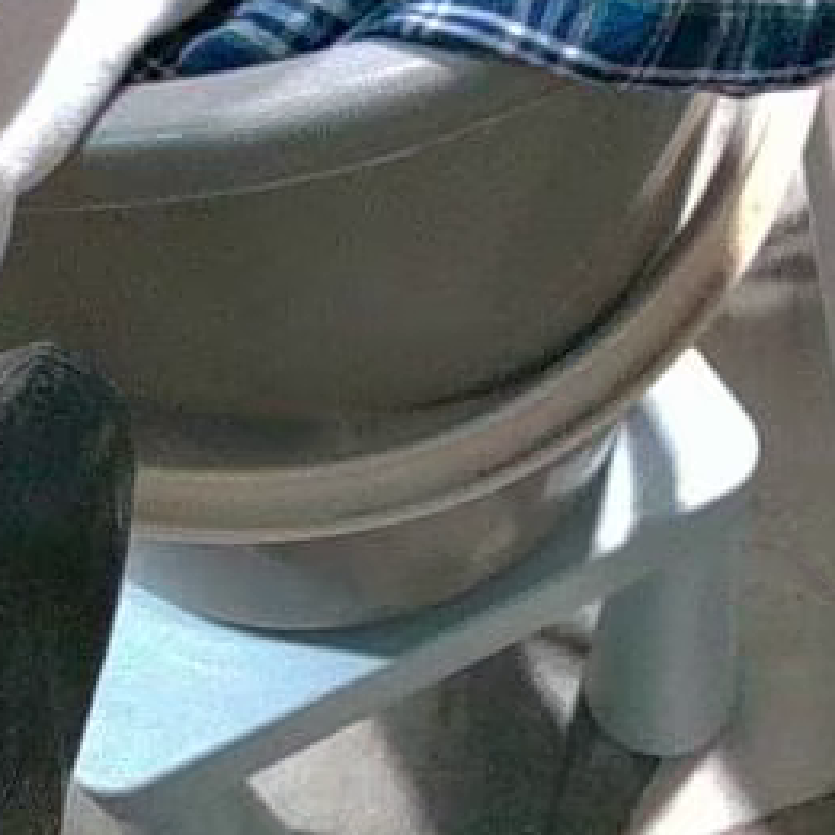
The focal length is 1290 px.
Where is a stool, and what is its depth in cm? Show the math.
Position in the image: (206, 699)
Edge pixels: (126, 826), (746, 485)
Span in the image = sqrt((746 - 126)^2 + (826 - 485)^2) = 708 px
Physical span ≈ 26.8 cm
Distance from the camera = focal length * physical span / span in the image = 1290 * 26.8 / 708 = 48.8 cm
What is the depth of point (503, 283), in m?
0.280
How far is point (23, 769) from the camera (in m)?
0.078
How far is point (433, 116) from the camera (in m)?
0.200
